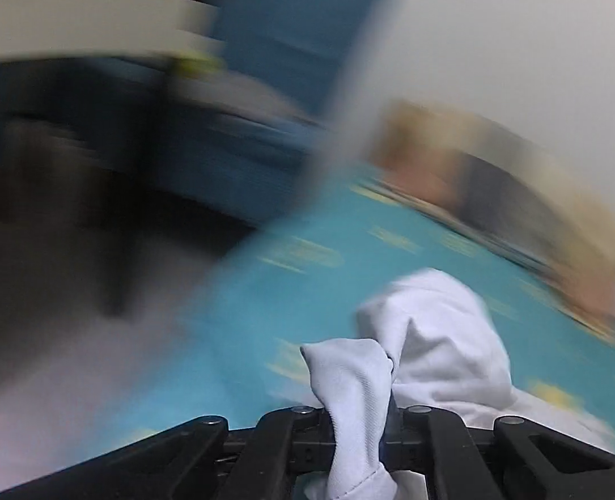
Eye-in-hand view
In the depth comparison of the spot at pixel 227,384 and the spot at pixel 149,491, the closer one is the spot at pixel 149,491.
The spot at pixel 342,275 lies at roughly 50 centimetres from the camera.
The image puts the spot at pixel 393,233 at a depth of 66 centimetres.
